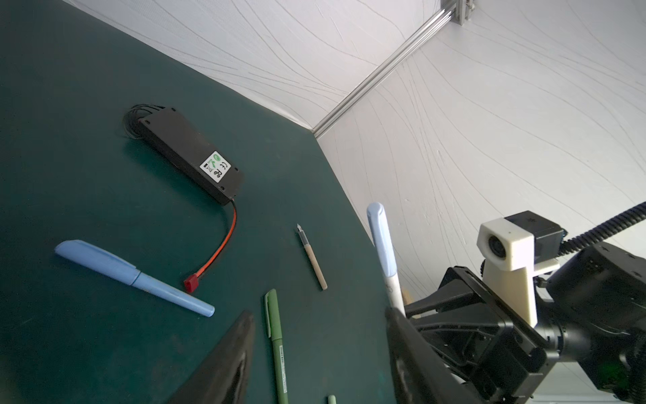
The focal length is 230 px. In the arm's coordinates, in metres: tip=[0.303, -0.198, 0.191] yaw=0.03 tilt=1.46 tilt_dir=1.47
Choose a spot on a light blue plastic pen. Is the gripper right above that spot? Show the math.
Light blue plastic pen: pixel (79, 251)
Where the gripper would land: below the picture
Gap right in the picture ≈ -0.093 m
Gap up in the picture ≈ 0.079 m
Picture right, in the arm's axes = (cos(yaw), sin(yaw)) = (cos(0.03), sin(0.03)) = (1.000, 0.030)
Picture up, in the arm's axes = (-sin(yaw), cos(yaw)) = (-0.030, 1.000)
Move = gap right × picture right + gap up × picture up = -0.093 × (1.000, 0.030) + 0.079 × (-0.030, 1.000) = (-0.095, 0.076) m
Goal = tip + move = (0.303, -0.198) + (-0.095, 0.076) = (0.208, -0.122) m
Distance to move = √((-0.095)² + 0.076²) = 0.122 m
Lined up (within 0.02 m)? 0.122 ≥ 0.02, so no
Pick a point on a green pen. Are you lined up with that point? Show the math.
Green pen: pixel (274, 333)
Where the gripper would land: below the picture
Gap right in the picture ≈ 0.115 m
Gap up in the picture ≈ 0.086 m
Picture right, in the arm's axes = (cos(yaw), sin(yaw)) = (cos(0.03), sin(0.03)) = (1.000, 0.030)
Picture up, in the arm's axes = (-sin(yaw), cos(yaw)) = (-0.030, 1.000)
Move = gap right × picture right + gap up × picture up = 0.115 × (1.000, 0.030) + 0.086 × (-0.030, 1.000) = (0.112, 0.089) m
Goal = tip + move = (0.303, -0.198) + (0.112, 0.089) = (0.415, -0.109) m
Distance to move = √(0.112² + 0.089²) = 0.143 m
Lined up (within 0.02 m)? 0.143 ≥ 0.02, so no
